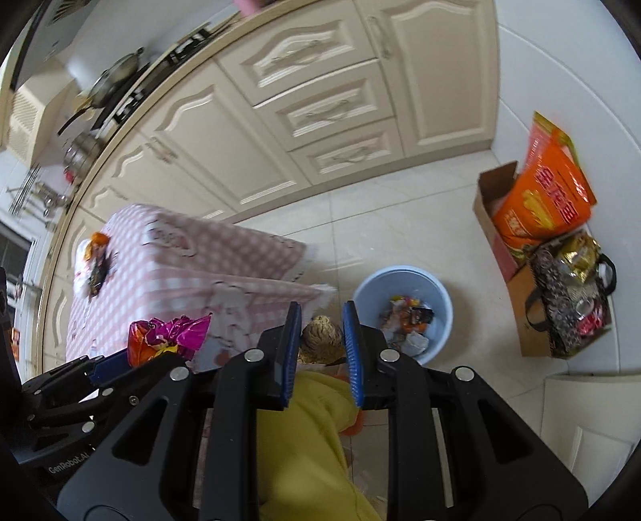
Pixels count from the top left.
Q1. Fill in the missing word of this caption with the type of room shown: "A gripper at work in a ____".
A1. Kitchen

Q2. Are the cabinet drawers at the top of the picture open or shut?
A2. The drawers are shut.

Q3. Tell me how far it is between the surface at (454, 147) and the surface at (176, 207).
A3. Around 51.0 inches.

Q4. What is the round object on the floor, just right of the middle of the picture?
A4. A light blue bin with wrappers inside

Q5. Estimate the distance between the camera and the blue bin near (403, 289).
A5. Around 27.0 inches.

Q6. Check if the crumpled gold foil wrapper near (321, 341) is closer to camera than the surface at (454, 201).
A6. Yes.

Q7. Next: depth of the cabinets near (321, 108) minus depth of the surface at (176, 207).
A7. Around -14.8 inches.

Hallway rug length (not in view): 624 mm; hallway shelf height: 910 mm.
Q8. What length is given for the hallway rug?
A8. 624 mm

